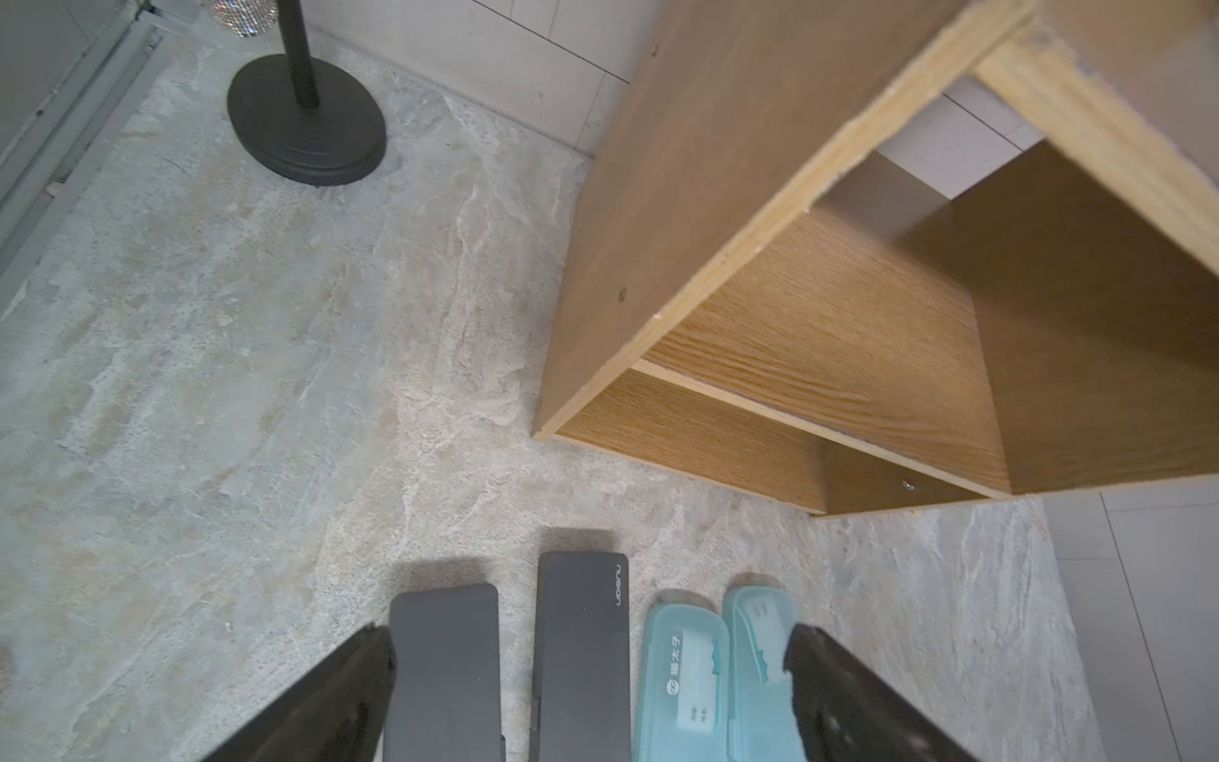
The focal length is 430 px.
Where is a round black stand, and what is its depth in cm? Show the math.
Position in the image: (306, 117)
Edges: (245, 147), (344, 71)
Apparent span = sqrt((344 - 245)^2 + (147 - 71)^2) = 125 px
Actual span: about 10.5 cm
Distance from the camera = focal length * actual span / apparent span = 430 * 10.5 / 125 = 36.1 cm
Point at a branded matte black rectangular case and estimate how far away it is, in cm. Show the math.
Position in the image: (581, 639)
Edges: (534, 656), (628, 656)
Apparent span = 628 - 534 = 94 px
Actual span: about 6.8 cm
Distance from the camera = focal length * actual span / apparent span = 430 * 6.8 / 94 = 31.1 cm
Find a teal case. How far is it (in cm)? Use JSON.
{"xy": [683, 670], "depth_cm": 33.1}
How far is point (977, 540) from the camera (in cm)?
53.9
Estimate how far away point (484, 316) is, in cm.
36.8
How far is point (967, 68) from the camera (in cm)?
8.5
